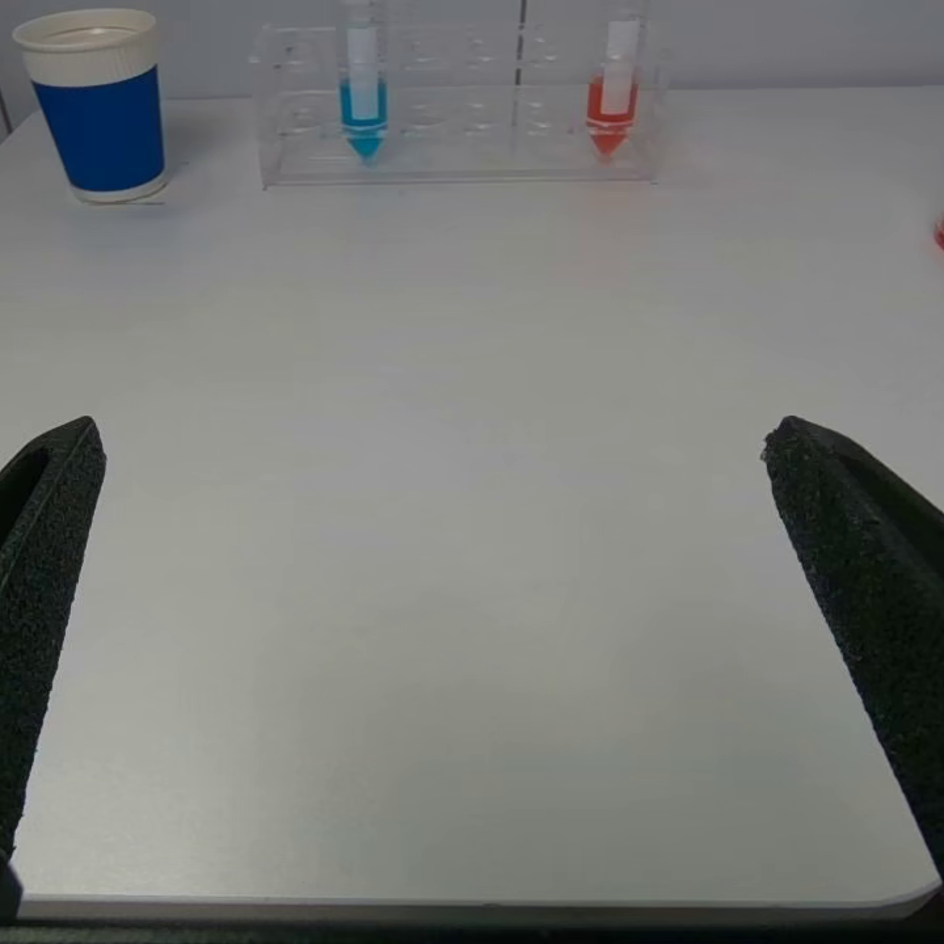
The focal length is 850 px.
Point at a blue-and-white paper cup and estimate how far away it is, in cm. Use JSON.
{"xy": [89, 47], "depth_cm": 44.4}
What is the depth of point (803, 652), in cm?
25.0
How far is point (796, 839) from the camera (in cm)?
20.8
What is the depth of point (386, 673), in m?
0.250
